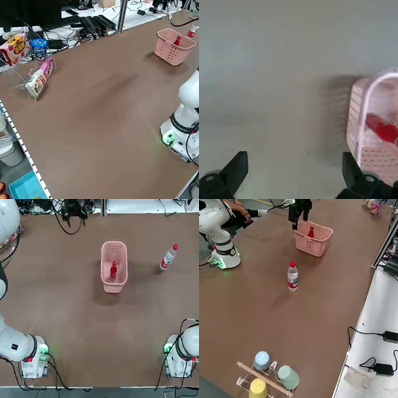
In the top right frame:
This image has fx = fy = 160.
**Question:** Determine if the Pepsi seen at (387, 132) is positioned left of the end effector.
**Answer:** No

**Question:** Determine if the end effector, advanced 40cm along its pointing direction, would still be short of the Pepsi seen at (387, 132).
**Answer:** No

